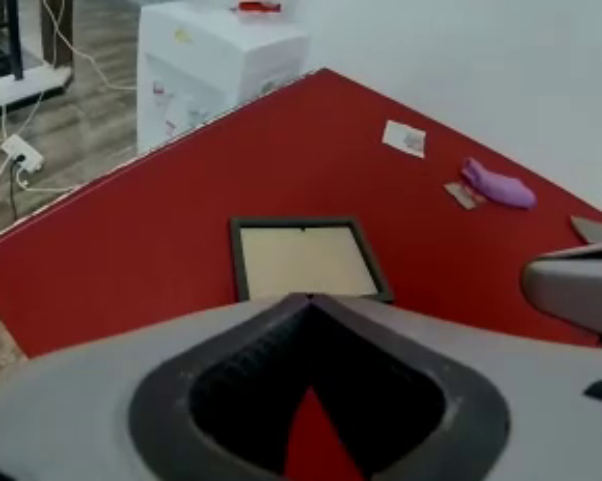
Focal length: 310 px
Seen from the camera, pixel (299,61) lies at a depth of 70.2 centimeters.
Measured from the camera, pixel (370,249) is 35.4 centimeters away.
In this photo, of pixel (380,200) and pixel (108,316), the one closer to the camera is pixel (108,316).
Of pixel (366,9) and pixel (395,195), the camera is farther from pixel (366,9).
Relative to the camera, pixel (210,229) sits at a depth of 32.9 centimeters.
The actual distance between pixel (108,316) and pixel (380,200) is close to 35.6 centimeters.
